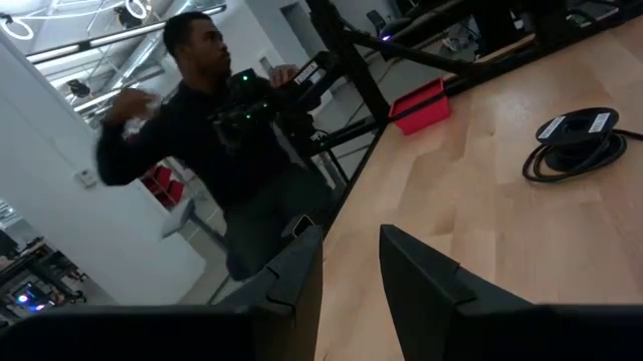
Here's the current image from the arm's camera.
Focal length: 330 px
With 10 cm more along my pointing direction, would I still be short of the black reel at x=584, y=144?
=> yes
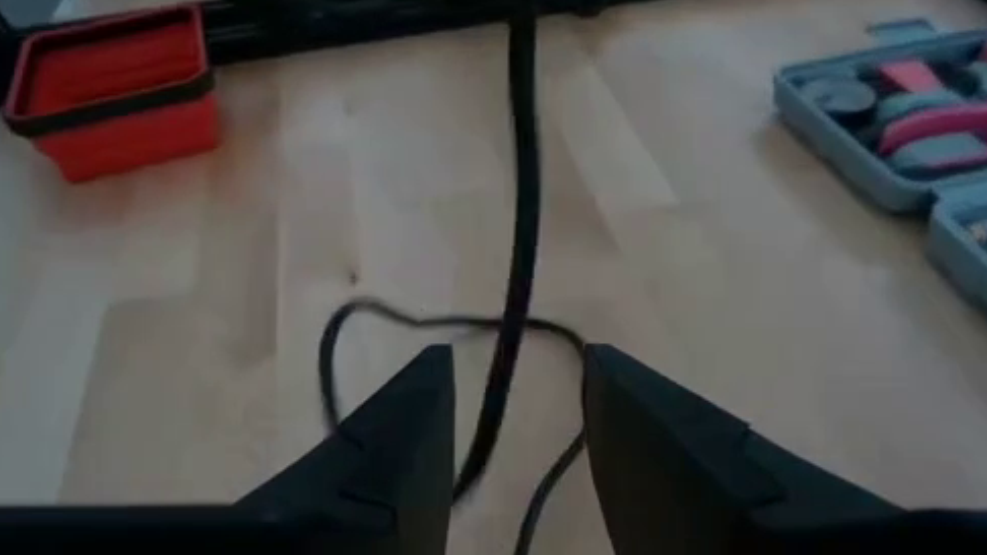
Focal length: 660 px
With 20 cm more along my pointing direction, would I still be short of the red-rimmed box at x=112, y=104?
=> yes
